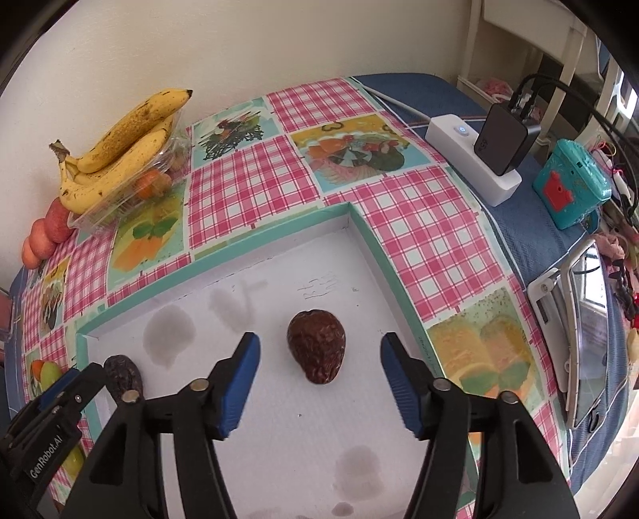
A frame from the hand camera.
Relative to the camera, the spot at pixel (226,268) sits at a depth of 7 in.
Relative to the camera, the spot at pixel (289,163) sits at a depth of 9 in.
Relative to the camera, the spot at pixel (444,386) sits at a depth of 3 in.
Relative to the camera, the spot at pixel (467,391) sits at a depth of 5 in.
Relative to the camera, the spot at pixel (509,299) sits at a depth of 6 in.
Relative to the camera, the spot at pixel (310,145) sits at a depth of 9 in.
